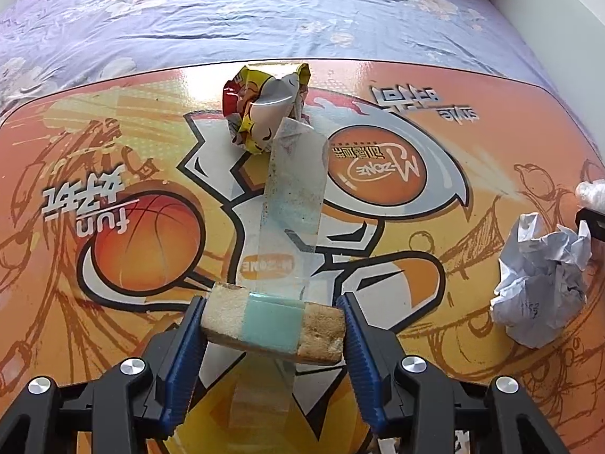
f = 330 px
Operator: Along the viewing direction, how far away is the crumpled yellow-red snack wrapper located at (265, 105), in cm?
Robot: 16.3 centimetres.
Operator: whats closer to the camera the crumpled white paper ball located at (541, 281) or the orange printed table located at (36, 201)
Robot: The crumpled white paper ball.
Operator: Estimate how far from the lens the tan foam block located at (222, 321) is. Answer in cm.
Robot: 10.2 centimetres.
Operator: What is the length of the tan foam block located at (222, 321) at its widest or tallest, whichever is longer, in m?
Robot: 0.047 metres.
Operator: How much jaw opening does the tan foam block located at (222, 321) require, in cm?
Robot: 2.1 centimetres.
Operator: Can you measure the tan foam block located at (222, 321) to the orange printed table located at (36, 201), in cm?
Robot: 14.3 centimetres.
